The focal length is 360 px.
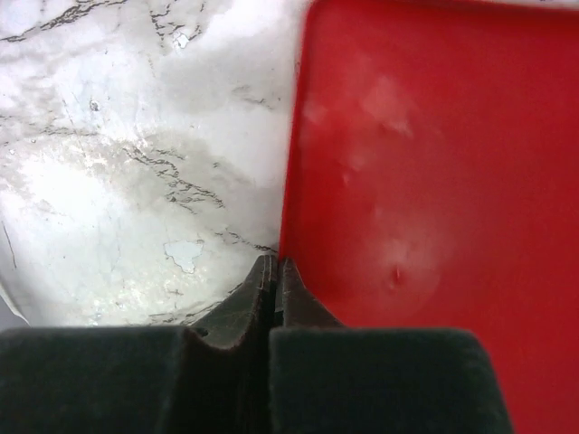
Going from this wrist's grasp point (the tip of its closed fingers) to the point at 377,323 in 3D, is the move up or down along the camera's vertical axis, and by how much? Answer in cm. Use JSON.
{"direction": "down", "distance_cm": 2.7}

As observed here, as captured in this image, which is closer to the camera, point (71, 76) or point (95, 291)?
point (71, 76)

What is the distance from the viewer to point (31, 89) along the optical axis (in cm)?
12.5

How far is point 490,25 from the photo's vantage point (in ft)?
0.426

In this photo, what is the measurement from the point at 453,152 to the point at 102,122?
0.135 m

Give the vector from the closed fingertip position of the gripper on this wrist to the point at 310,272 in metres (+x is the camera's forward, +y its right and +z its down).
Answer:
(0.002, 0.014, 0.003)

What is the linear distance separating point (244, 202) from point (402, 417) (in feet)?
0.398

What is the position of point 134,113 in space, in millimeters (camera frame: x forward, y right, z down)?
(131, -59, -39)

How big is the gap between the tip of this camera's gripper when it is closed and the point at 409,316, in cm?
6.3

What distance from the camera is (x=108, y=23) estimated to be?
0.122 metres

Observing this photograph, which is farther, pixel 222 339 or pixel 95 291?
pixel 95 291

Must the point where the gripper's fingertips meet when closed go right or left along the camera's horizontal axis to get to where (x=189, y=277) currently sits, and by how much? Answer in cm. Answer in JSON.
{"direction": "left", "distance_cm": 3.8}

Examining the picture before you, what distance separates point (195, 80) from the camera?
13.0 cm

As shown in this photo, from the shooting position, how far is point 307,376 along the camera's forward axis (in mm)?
31

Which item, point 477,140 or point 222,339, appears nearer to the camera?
point 222,339

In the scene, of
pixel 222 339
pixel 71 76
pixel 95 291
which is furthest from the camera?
pixel 95 291

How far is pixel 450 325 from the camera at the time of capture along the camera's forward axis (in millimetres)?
158

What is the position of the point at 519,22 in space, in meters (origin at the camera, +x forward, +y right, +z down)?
(0.130, 0.084, -0.073)

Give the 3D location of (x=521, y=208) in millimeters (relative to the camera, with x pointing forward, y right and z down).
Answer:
(145, 94, -5)

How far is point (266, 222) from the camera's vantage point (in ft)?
0.484

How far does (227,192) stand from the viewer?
0.468 feet

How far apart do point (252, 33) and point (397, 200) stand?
84 mm

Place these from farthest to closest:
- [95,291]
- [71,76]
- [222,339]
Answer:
[95,291], [71,76], [222,339]

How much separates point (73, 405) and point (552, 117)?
0.559 feet

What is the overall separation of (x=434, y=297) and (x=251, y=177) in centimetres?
9.5

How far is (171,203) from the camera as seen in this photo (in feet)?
0.465
